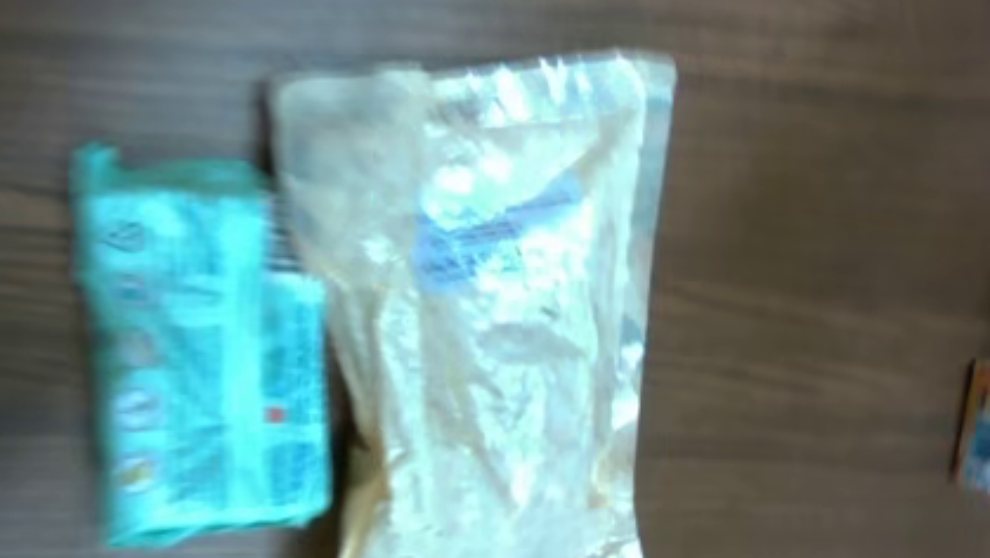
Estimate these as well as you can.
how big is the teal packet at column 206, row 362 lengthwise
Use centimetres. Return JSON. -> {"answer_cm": 11.7}
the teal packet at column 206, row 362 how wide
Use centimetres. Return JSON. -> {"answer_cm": 6.9}
